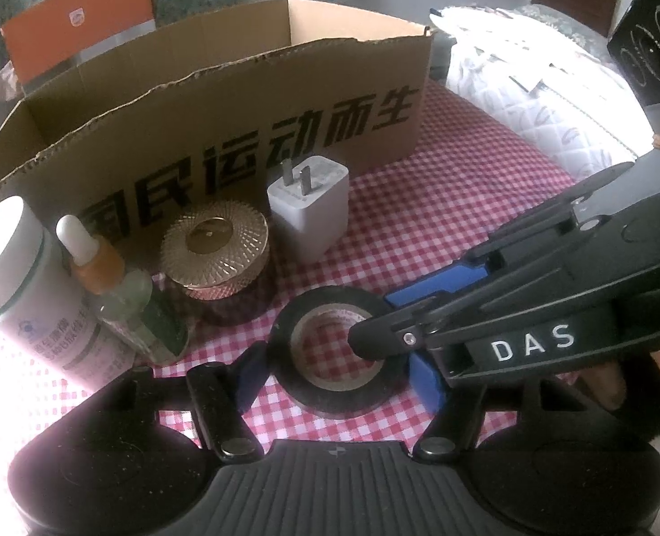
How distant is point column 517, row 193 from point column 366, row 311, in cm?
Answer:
16.8 cm
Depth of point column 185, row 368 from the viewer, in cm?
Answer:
15.7 cm
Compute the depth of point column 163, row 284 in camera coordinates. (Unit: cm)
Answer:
18.8 cm
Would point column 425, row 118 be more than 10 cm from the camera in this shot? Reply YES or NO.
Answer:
YES
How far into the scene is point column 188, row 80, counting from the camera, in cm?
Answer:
12.1 cm
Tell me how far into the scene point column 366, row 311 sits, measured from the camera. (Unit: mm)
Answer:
158 mm
